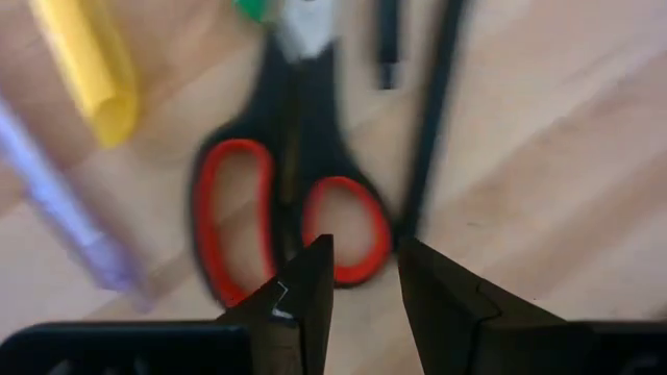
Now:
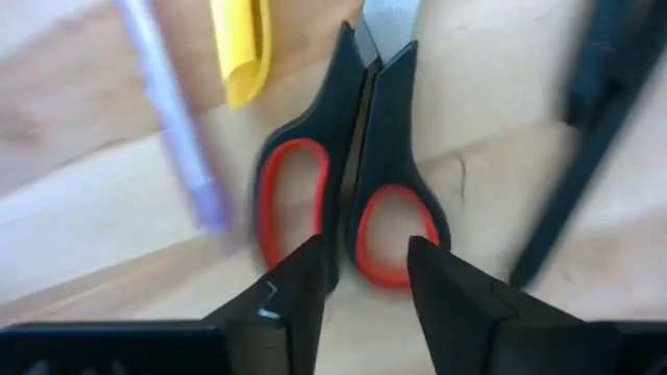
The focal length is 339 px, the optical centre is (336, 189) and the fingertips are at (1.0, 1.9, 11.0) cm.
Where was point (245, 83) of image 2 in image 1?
[116, 117]
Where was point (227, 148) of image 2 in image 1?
[113, 193]
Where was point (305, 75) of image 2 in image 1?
[178, 100]
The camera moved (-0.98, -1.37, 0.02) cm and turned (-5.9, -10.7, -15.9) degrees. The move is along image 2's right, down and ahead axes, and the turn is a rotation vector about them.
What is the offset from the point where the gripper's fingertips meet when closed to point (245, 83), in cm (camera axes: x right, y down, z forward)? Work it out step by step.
Same point in image 1: (116, 117)
Lens distortion: small
Corrected for the turn = (116, 117) rotated by (5.9, 10.7, 15.9) degrees = (221, 42)
Shift in y = 42 − 83 = -41 px
Pixels from centre = 42 − 189 = -147 px
Depth = (focal length × move down − pixels from centre × move ahead) / shift = (339 × (-1.37) − (-147) × 0.02) / (-41) = (-464.43 − (-2.94)) / (-41) = -461.49 / (-41) = 11.3 cm
Right of the camera = (x − centre x) × depth / focal length = (245 − 336) × 11.3 / 339 = -3.0 cm
Down from the camera = (y − centre y) × depth / focal length = (83 − 189) × 11.3 / 339 = -3.5 cm
Offset = (right, down, depth) − fingertips = (-3.0, -3.5, 11.3) − (1.0, 1.9, 11.0) = (-4.0, -5.4, 0.3) cm
Between the fingers? no
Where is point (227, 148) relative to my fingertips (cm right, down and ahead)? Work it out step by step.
Same point in image 1: (113, 193)
Lens distortion: small
Corrected for the turn = (113, 193) rotated by (5.9, 10.7, 15.9) degrees = (203, 112)
Shift in y = 112 − 148 = -36 px
Pixels from centre = 112 − 189 = -77 px
Depth = (focal length × move down − pixels from centre × move ahead) / shift = (339 × (-1.37) − (-77) × 0.02) / (-36) = (-464.43 − (-1.54)) / (-36) = -462.89 / (-36) = 12.9 cm
Right of the camera = (x − centre x) × depth / focal length = (227 − 336) × 12.9 / 339 = -4.1 cm
Down from the camera = (y − centre y) × depth / focal length = (148 − 189) × 12.9 / 339 = -1.6 cm
Offset = (right, down, depth) − fingertips = (-4.1, -1.6, 12.9) − (1.0, 1.9, 11.0) = (-5.1, -3.5, 1.9) cm
Between the fingers? no
